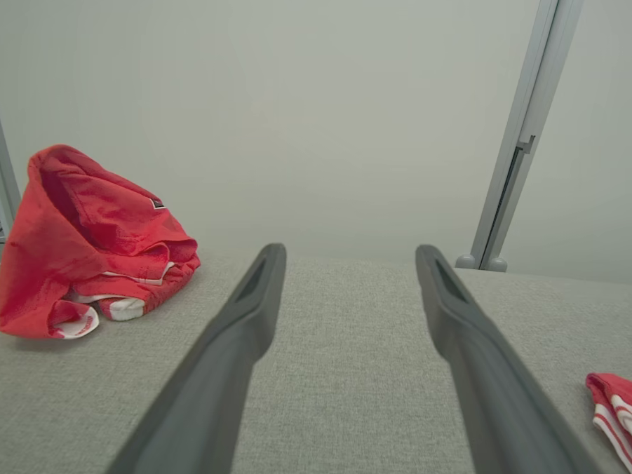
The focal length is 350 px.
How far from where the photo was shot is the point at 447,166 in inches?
24.66

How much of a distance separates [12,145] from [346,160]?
0.675m

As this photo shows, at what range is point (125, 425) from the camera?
0.738 feet

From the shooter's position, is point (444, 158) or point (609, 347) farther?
point (444, 158)

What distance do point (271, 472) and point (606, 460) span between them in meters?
0.205

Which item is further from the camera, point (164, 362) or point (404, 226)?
point (404, 226)

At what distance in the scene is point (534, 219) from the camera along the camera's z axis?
25.54 inches

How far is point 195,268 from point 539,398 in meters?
0.346

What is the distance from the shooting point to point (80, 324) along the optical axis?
30.2 centimetres

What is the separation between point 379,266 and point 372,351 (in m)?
0.150

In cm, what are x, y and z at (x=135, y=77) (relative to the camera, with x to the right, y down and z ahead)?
(-32.2, -28.6, 64.5)

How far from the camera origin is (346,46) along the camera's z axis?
1.865 ft

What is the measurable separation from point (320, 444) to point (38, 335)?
0.221 meters

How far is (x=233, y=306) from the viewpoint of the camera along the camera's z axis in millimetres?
82

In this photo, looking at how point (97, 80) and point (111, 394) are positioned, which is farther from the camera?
point (97, 80)

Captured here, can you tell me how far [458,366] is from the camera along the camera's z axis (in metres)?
0.071

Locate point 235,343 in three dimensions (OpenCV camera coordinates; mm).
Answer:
(-16, 22, 73)

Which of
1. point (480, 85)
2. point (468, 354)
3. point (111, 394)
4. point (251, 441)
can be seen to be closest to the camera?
point (468, 354)

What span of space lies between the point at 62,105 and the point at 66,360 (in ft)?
2.006

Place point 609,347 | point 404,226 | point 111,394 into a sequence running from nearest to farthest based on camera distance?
point 111,394, point 609,347, point 404,226

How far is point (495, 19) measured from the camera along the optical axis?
1.684 feet

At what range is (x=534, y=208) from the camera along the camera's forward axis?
64.0 centimetres

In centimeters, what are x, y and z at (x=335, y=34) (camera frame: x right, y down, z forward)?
(3.3, -33.9, 56.3)
